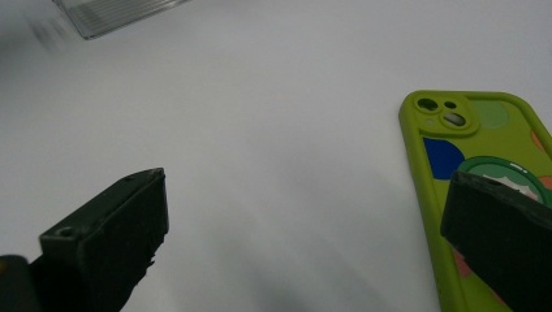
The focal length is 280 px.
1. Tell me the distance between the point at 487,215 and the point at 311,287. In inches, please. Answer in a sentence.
The direct distance between the point at 487,215 and the point at 311,287 works out to 3.2 in.
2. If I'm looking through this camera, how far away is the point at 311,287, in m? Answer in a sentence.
The point at 311,287 is at a depth of 0.127 m.
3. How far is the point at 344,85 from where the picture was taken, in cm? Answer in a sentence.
The distance from the camera to the point at 344,85 is 21.4 cm.
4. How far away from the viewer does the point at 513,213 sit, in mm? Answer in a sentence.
The camera sees the point at 513,213 at a depth of 66 mm.
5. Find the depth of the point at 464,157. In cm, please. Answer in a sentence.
The distance from the camera to the point at 464,157 is 15.2 cm.
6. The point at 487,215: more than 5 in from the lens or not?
No
